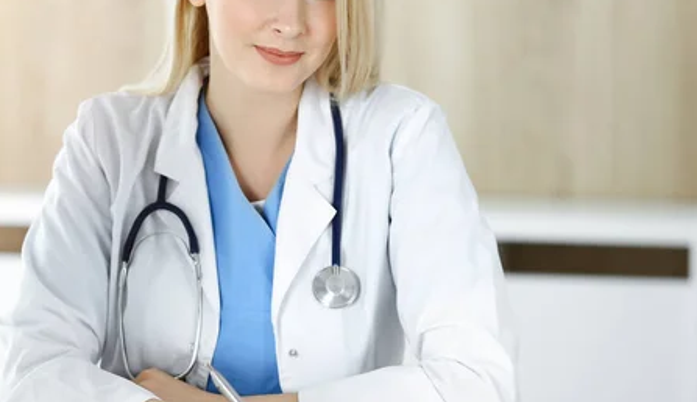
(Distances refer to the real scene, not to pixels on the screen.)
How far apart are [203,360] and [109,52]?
1.97m

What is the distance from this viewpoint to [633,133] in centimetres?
316

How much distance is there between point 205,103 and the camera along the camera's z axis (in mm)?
1710

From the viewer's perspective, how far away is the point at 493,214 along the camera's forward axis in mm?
2884

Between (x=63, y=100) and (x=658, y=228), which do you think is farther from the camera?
(x=63, y=100)

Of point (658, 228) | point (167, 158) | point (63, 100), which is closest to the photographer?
point (167, 158)

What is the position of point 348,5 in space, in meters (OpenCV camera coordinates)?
(0.00, -0.24, 1.56)

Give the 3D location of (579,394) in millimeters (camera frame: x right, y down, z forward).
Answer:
(514, 432, 2859)

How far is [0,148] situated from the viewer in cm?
352

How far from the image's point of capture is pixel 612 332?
9.29 ft

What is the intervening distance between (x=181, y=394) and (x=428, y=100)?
496mm

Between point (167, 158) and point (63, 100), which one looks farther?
point (63, 100)

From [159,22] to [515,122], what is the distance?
3.15ft

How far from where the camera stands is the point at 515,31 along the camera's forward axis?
319 centimetres

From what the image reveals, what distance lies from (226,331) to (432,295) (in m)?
0.27

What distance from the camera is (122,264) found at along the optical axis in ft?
5.17

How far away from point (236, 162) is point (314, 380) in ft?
1.00

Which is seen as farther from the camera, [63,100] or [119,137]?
[63,100]

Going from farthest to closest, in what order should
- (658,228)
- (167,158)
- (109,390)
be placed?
(658,228)
(167,158)
(109,390)

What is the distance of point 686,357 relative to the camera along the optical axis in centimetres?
280

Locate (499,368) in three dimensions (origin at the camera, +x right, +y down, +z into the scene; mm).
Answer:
(171, 189, 1450)

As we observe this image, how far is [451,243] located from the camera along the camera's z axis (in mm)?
1511

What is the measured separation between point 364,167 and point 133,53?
189 centimetres
